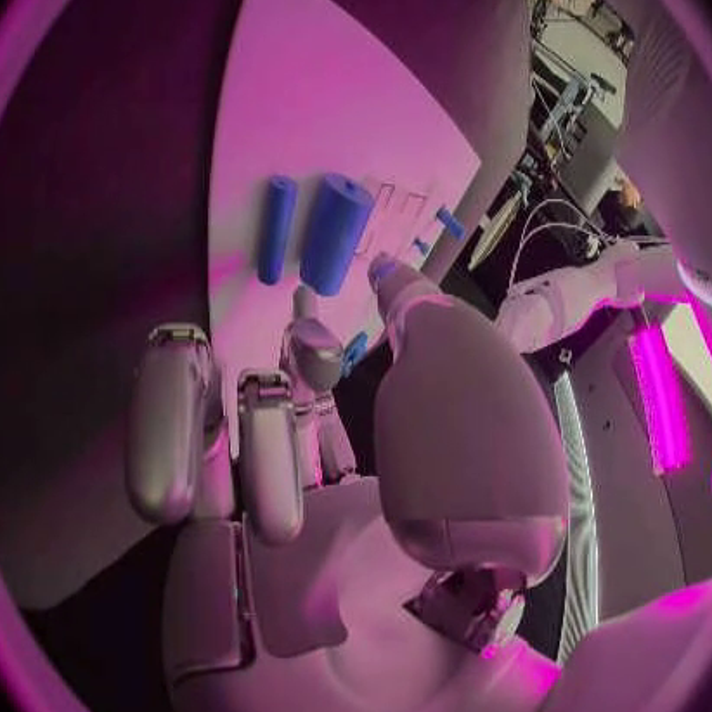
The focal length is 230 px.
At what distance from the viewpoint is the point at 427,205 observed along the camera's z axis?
24.0 cm

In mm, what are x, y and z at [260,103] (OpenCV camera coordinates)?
(-39, -82, 68)

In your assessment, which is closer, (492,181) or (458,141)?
(458,141)

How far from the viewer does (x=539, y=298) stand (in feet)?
1.095

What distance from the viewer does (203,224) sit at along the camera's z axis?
91mm

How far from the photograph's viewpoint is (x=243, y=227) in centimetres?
10.4

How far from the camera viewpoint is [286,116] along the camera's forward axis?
0.262ft

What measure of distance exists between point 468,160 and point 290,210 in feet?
0.910

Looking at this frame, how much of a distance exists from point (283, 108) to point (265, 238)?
0.052 m

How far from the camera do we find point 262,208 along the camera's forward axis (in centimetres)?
10.5

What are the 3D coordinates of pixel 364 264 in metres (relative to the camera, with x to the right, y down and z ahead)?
(0.009, -0.075, 0.230)

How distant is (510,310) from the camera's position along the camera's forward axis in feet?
1.165

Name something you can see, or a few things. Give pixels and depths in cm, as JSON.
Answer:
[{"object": "cylinders", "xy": [338, 231], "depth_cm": 12.2}]

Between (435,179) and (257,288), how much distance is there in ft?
0.682

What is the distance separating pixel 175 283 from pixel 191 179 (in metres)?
0.045

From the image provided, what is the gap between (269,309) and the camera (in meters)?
0.163

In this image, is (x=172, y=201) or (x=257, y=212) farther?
(x=257, y=212)

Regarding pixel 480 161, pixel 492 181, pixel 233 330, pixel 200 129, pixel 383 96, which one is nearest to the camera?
pixel 200 129
